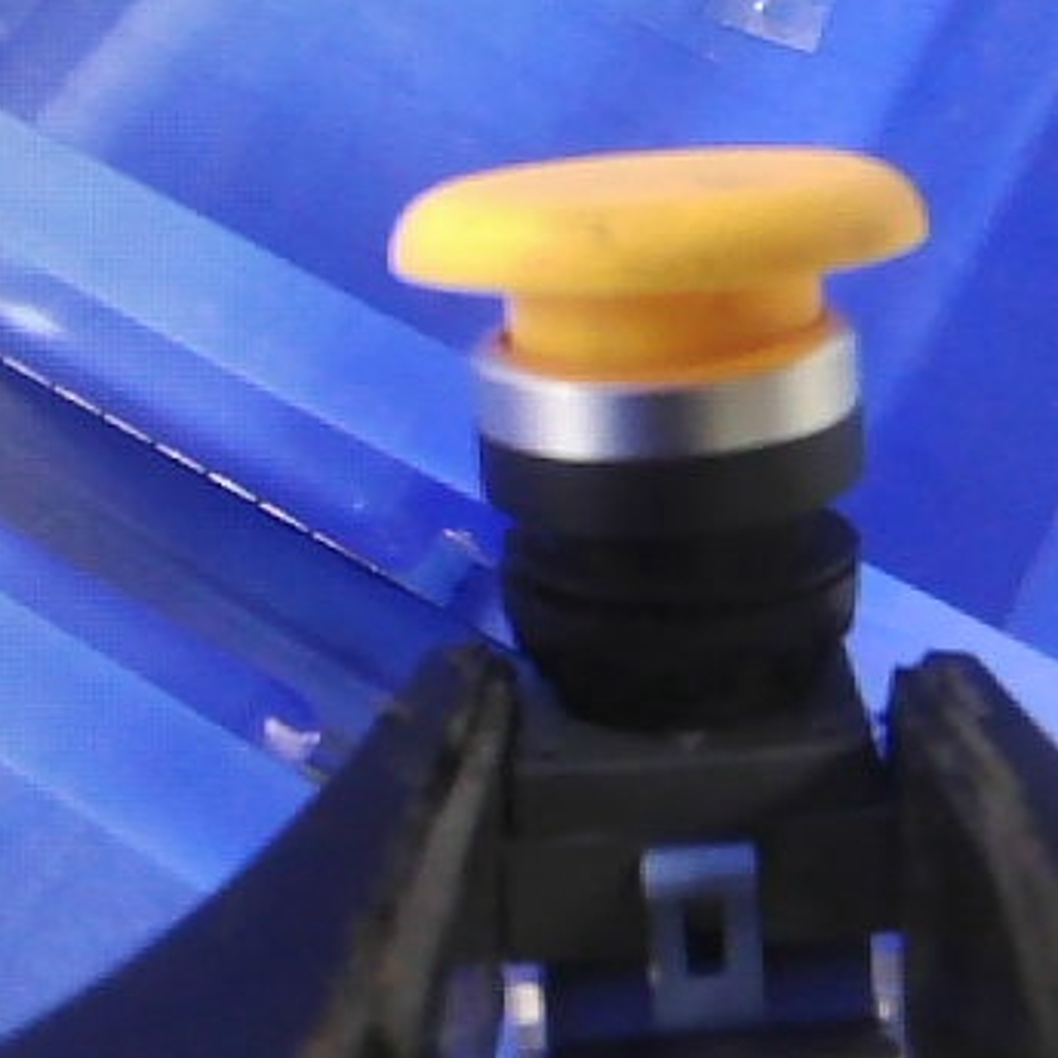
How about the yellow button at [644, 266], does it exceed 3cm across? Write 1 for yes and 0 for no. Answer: 0
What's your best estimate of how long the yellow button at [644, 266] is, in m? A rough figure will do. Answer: 0.03m, roughly.
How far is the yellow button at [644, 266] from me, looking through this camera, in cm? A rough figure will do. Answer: It's roughly 10cm from the lens.
